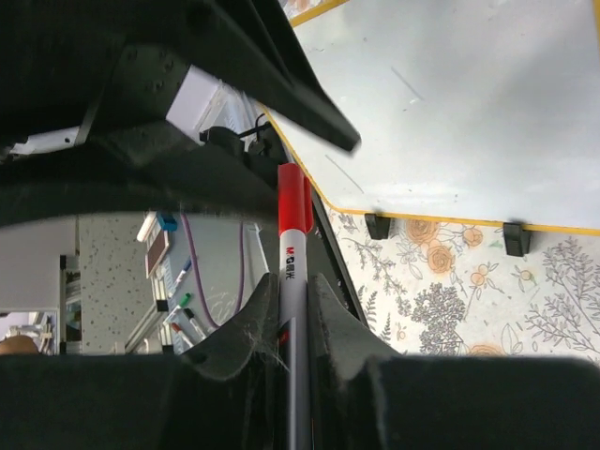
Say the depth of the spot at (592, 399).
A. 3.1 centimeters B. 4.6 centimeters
A
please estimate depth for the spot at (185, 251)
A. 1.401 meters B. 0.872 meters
B
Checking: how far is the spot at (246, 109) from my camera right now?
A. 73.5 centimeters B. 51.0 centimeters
A
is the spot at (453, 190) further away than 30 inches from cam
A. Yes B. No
B
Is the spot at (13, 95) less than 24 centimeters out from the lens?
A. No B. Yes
B
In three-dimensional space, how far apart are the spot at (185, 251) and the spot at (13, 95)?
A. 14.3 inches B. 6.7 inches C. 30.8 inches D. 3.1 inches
C
